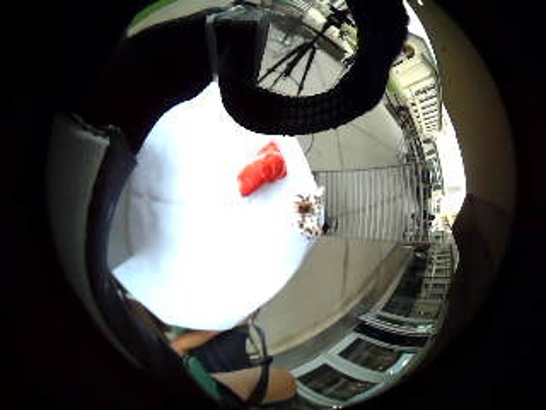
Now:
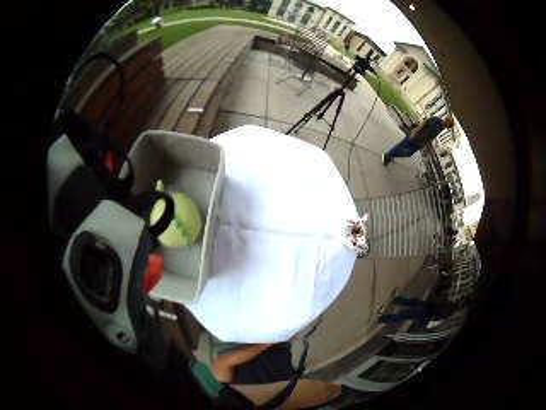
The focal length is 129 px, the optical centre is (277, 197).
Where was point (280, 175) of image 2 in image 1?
[202, 130]
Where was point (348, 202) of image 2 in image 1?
[303, 169]
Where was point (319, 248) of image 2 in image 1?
[255, 227]
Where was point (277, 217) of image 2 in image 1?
[193, 186]
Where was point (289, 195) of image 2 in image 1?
[211, 156]
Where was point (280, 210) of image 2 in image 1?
[198, 177]
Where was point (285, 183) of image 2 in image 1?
[208, 140]
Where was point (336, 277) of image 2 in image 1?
[283, 262]
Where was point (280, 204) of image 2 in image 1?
[199, 167]
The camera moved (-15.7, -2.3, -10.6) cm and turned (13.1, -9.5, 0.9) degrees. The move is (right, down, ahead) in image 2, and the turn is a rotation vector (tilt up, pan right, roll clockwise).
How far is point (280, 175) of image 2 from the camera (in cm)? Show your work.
Match in image 1: (202, 130)
Lens distortion: too large to triangulate
Depth: about 44.9 cm
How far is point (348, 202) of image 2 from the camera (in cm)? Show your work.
Match in image 1: (303, 169)
Lens distortion: too large to triangulate
Depth: about 52.6 cm
